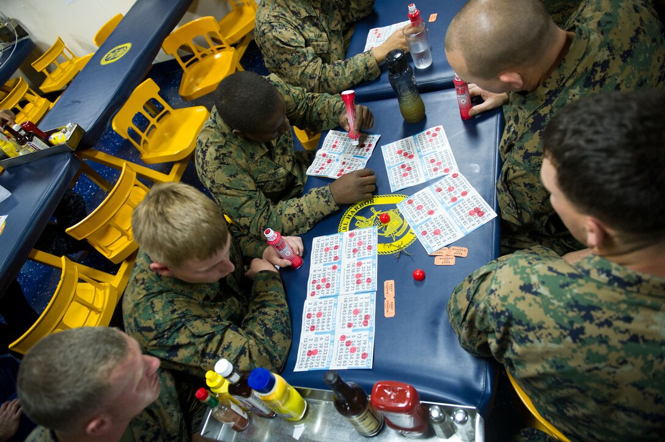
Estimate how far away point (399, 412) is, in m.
1.049
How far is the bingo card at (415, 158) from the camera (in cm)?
174.5
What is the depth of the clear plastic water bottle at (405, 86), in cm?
180.6
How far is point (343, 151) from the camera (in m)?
1.967
